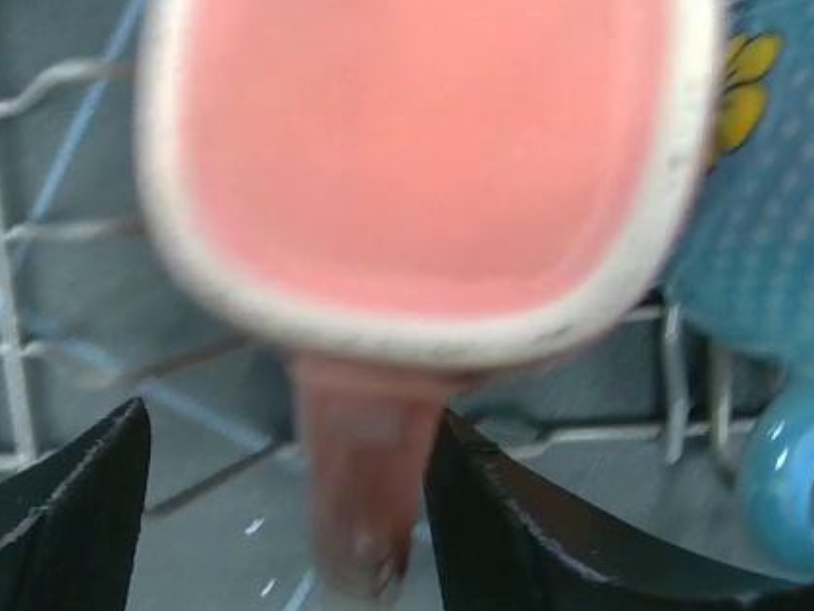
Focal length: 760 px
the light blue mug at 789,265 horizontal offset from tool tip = Right 3 inches.
